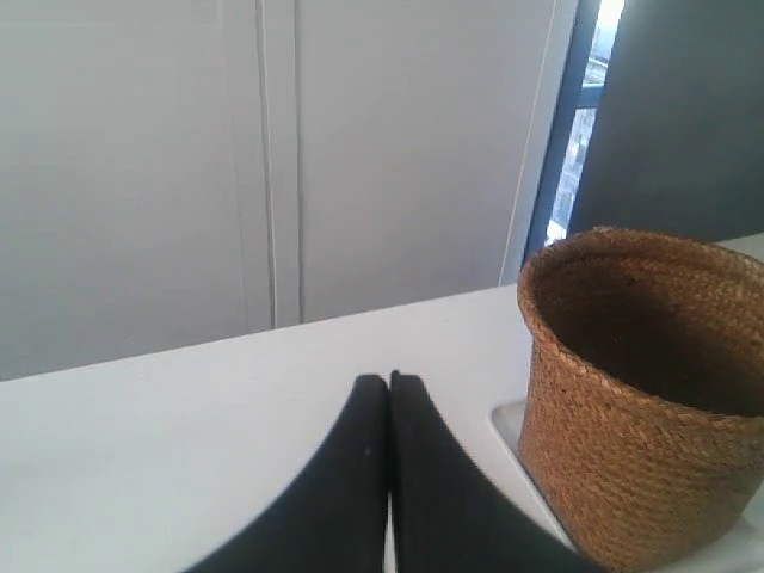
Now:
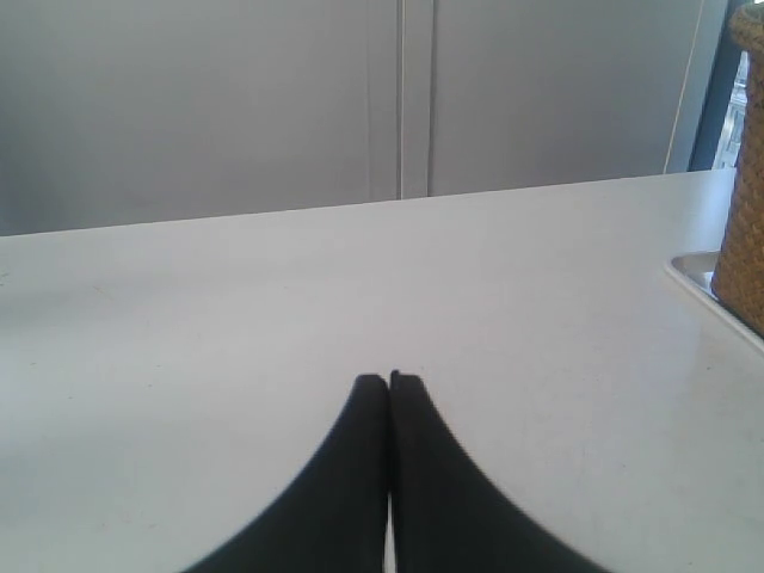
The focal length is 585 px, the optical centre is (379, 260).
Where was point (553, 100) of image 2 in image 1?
[412, 196]
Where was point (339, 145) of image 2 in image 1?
[212, 244]
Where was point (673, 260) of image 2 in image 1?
[494, 411]
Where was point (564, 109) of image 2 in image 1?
[421, 202]
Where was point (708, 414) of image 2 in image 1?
out of view
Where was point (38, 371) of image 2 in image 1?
out of view
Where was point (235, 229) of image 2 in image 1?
[107, 379]
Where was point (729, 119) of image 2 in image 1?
[560, 204]
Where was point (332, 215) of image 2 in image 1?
[204, 353]
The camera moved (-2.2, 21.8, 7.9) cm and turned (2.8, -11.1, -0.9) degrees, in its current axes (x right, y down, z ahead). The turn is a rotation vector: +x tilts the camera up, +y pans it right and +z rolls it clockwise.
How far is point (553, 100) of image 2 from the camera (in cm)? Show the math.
Same point in image 1: (412, 196)
Lens distortion: small
Corrected for the turn = (412, 196) rotated by (-2.8, 11.1, 0.9) degrees = (529, 225)
Parallax in y = 225 - 100 = 125 px
Pixels from centre = 225 - 260 = -35 px
Depth = (focal length * move down - pixels from centre * move ahead) / parallax = (585 * 21.8 - (-35) * 7.9) / 125 = (12753 - (-276.5)) / 125 = 13029.5 / 125 = 104.2 cm
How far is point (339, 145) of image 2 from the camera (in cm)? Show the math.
Same point in image 1: (212, 244)
Lens distortion: small
Corrected for the turn = (212, 244) rotated by (-2.8, 11.1, 0.9) degrees = (330, 271)
Parallax in y = 271 - 145 = 126 px
Pixels from centre = 271 - 260 = 11 px
Depth = (focal length * move down - pixels from centre * move ahead) / parallax = (585 * 21.8 - 11 * 7.9) / 126 = (12753 - 86.9) / 126 = 12666.1 / 126 = 100.5 cm
